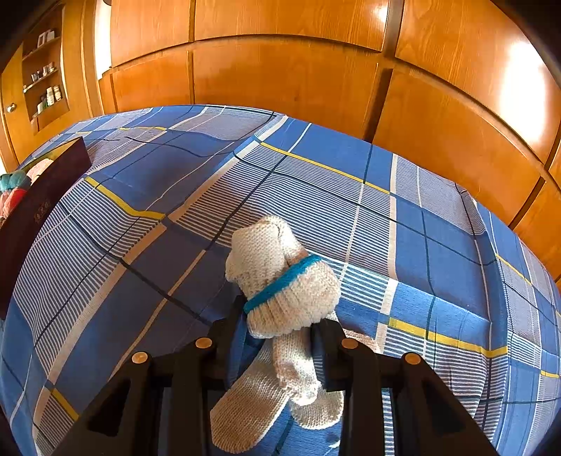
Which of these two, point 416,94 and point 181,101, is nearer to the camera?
point 416,94

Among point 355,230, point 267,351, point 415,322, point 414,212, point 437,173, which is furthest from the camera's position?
point 437,173

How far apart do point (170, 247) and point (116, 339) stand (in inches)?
2.92

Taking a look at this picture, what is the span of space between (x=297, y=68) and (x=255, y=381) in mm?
405

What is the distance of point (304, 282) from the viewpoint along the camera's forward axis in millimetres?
89

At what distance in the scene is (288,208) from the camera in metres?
0.178

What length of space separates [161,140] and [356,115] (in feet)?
1.009

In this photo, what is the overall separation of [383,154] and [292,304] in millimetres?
267

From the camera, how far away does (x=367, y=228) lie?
17.4cm

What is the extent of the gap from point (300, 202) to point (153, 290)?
13.6 cm

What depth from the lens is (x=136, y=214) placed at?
158 millimetres

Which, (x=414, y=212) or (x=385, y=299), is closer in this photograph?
(x=385, y=299)

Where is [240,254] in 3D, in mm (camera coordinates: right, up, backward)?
(-16, -4, -95)

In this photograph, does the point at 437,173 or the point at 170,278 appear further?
the point at 437,173

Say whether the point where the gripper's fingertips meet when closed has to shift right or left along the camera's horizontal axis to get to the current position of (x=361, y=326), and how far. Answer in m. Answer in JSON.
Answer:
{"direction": "right", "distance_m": 0.051}

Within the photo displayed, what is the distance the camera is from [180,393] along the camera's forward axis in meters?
0.050

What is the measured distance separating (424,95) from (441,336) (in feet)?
1.087

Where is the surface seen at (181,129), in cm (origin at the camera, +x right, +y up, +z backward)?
(-14.5, 17.7, -27.5)

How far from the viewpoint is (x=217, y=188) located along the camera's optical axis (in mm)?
184

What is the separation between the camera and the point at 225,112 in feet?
1.041

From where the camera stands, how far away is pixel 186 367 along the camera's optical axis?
6.2 cm

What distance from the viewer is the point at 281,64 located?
272mm

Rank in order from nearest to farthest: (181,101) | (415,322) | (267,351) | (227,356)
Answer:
(227,356) < (267,351) < (415,322) < (181,101)

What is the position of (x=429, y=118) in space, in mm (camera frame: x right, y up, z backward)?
(244, 201, -234)

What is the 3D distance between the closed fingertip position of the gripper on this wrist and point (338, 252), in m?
0.061

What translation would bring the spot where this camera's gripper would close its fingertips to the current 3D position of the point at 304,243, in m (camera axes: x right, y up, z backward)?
(0.019, 0.038, -0.026)

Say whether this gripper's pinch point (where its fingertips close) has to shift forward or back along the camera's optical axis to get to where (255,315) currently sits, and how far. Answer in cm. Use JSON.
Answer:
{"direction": "back", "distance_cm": 4.0}
